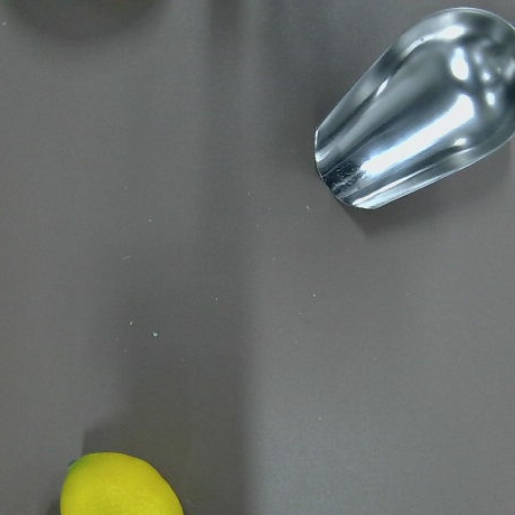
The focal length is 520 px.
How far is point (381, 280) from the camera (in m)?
0.367
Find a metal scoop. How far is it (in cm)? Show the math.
Position in the image: (430, 106)
Edges: (403, 34), (506, 142)
Apparent size = sqrt((506 - 403)^2 + (142 - 34)^2) = 149 px
Actual size: about 9.8 cm
Distance from the camera = focal length * actual size / apparent size = 520 * 9.8 / 149 = 34.2 cm
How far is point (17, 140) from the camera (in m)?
0.387
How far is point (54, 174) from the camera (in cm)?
38.4
